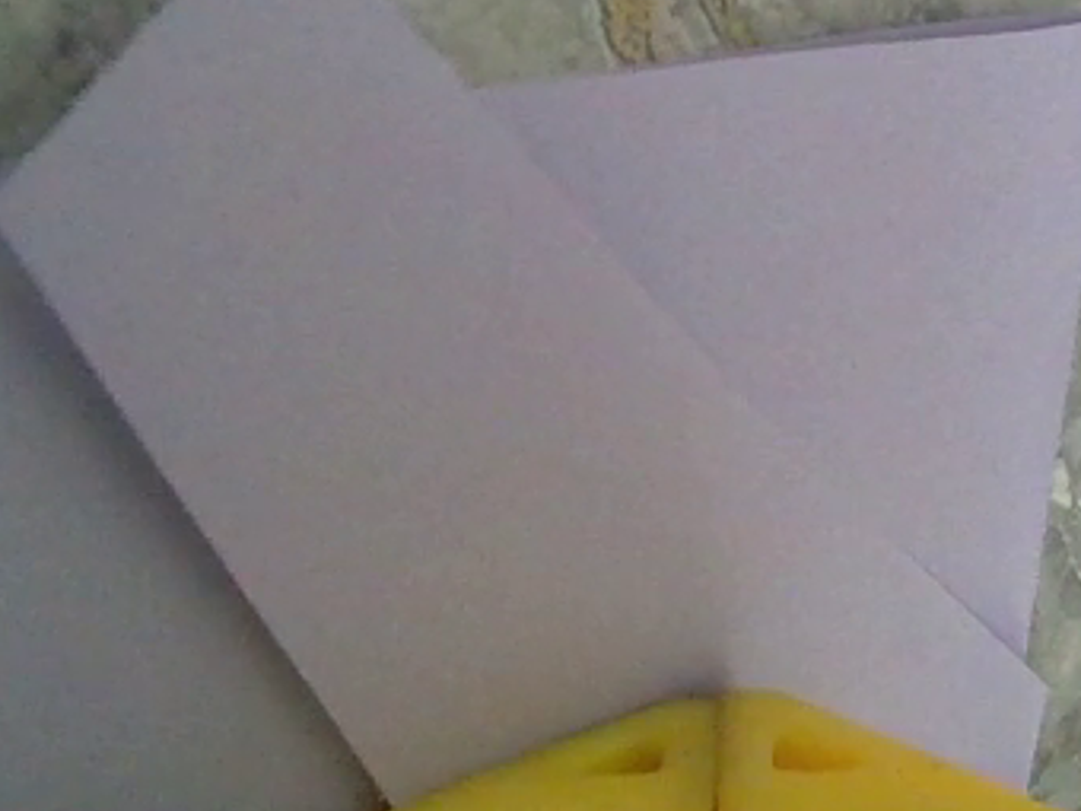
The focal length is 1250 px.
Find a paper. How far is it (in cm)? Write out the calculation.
Pixel: (513, 523)
Opposite edges: (300, 668), (670, 314)
Size in pixels = √((670 − 300)² + (668 − 314)²) = 512 px
Actual size ≈ 2.8 cm
Depth = focal length × actual size / size in pixels = 1250 × 2.8 / 512 = 6.8 cm
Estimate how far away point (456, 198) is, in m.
0.063
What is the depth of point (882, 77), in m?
0.084
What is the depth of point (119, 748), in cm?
6.2
